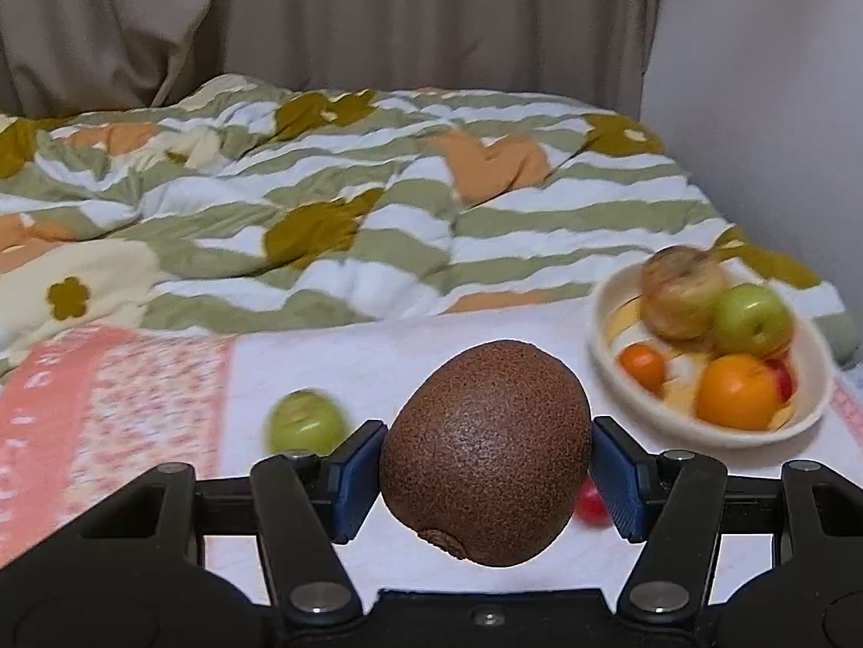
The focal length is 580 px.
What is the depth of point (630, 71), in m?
1.404
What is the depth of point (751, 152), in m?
1.063
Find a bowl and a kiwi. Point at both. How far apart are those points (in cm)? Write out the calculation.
Bowl: pixel (810, 357), depth ≈ 40.6 cm
Kiwi: pixel (485, 458), depth ≈ 12.1 cm
Gap across the image ≈ 25.7 cm
Depth gap = 40.6 − 12.1 = 28.5 cm
Distance = √(gap across the image² + depth gap²) = √(25.7² + 28.5²) = 38.4 cm
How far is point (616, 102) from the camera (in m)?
1.483
